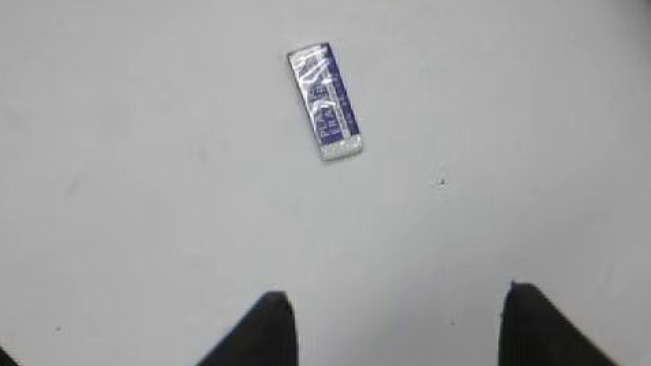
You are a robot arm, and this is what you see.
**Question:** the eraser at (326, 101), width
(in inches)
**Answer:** 0.8in

